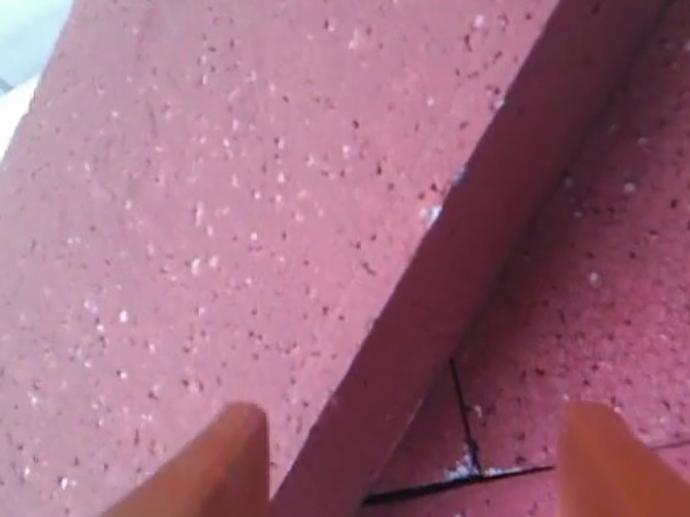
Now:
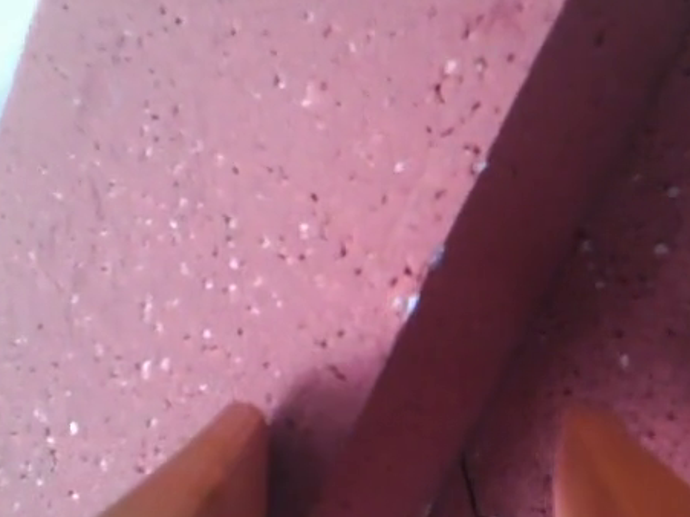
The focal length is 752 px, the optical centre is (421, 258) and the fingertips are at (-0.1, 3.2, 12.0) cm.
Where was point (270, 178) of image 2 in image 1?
[317, 106]
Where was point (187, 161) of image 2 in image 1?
[241, 89]
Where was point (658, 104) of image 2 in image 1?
[635, 68]
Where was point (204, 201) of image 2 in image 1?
[255, 124]
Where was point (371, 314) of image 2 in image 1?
[400, 221]
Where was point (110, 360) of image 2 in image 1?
[162, 258]
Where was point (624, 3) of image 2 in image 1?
out of view
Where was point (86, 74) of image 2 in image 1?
[146, 7]
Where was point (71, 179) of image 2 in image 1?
[127, 100]
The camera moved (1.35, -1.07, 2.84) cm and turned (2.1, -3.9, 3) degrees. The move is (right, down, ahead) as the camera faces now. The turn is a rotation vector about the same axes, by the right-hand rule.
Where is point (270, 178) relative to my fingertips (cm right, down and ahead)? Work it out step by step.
In image 1: (317, 106)
Lens distortion: small
With the camera's turn undone = (317, 106) rotated by (-2.1, 3.9, -3) degrees = (362, 140)
Shift in x = 362 − 270 = 92 px
Pixels from centre = 362 − 421 = -59 px
Depth = (focal length × move right − pixels from centre × move ahead) ÷ shift = (752 × 1.35 − (-59) × 2.84) ÷ 92 = (1015.2 − (-167.56)) ÷ 92 = 1182.76 ÷ 92 = 12.9 cm
Right of the camera = (x − centre x) × depth ÷ focal length = (270 − 421) × 12.9 ÷ 752 = -2.6 cm
Down from the camera = (y − centre y) × depth ÷ focal length = (178 − 258) × 12.9 ÷ 752 = -1.4 cm
From the fingertips = (right, down, depth) − fingertips = (-2.6, -1.4, 12.9) − (-0.1, 3.2, 12.0) = (-2.5, -4.6, 0.9) cm
If I closed now, would that point be between the fingertips? no
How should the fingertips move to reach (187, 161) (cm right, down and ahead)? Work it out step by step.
In image 1: (241, 89)
Lens distortion: small
With the camera's turn undone = (241, 89) rotated by (-2.1, 3.9, -3) degrees = (288, 128)
Shift in x = 288 − 187 = 101 px
Pixels from centre = 288 − 421 = -133 px
Depth = (focal length × move right − pixels from centre × move ahead) ÷ shift = (752 × 1.35 − (-133) × 2.84) ÷ 101 = (1015.2 − (-377.72)) ÷ 101 = 1392.92 ÷ 101 = 13.8 cm
Right of the camera = (x − centre x) × depth ÷ focal length = (187 − 421) × 13.8 ÷ 752 = -4.3 cm
Down from the camera = (y − centre y) × depth ÷ focal length = (161 − 258) × 13.8 ÷ 752 = -1.8 cm
From the fingertips = (right, down, depth) − fingertips = (-4.3, -1.8, 13.8) − (-0.1, 3.2, 12.0) = (-4.2, -5.0, 1.8) cm
If I closed now, would that point be between the fingertips? no
